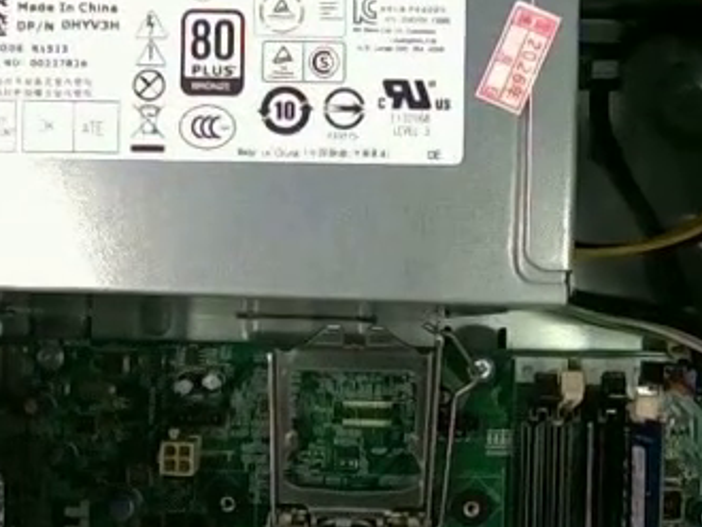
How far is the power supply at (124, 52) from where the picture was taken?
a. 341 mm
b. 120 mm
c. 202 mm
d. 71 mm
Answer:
b
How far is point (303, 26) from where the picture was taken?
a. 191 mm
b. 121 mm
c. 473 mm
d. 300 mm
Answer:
b
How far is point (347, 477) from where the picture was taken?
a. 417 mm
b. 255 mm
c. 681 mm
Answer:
b
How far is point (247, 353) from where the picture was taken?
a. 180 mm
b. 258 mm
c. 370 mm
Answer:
b
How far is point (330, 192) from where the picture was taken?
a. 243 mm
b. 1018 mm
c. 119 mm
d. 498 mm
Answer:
c
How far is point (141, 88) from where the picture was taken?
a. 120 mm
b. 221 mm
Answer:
a
